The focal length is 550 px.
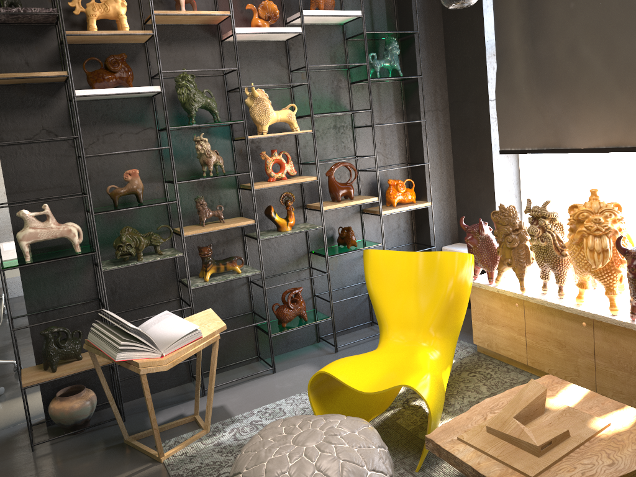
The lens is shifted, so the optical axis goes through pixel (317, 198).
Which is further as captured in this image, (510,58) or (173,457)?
(510,58)

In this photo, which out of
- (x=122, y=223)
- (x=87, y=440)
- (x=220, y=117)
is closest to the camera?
(x=87, y=440)

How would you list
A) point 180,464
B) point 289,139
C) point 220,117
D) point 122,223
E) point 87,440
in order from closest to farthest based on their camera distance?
point 180,464 → point 87,440 → point 122,223 → point 220,117 → point 289,139

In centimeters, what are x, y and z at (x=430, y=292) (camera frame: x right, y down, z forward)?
(62, 52, 303)

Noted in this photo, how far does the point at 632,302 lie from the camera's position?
2.68 meters

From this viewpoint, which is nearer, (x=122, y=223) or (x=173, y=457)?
(x=173, y=457)

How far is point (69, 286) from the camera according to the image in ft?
11.0

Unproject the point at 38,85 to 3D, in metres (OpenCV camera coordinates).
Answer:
(-1.64, -0.66, 3.22)

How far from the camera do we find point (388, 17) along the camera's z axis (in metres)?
4.37

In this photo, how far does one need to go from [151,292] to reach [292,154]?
137 cm

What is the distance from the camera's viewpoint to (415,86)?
4354 mm

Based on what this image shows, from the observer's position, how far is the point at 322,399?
2.88 meters

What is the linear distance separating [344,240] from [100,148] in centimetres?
180

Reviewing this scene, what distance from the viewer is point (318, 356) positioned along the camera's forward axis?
3.98m

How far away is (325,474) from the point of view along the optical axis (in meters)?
2.05

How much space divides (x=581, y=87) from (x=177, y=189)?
8.43 feet

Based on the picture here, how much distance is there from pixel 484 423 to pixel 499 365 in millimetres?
1290

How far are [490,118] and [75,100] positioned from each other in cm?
285

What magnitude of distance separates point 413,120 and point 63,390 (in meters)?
3.13

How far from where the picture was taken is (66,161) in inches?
131

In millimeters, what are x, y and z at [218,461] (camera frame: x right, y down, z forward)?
(-503, 1334, 2792)

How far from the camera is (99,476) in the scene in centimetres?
278

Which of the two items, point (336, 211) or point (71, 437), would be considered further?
point (336, 211)
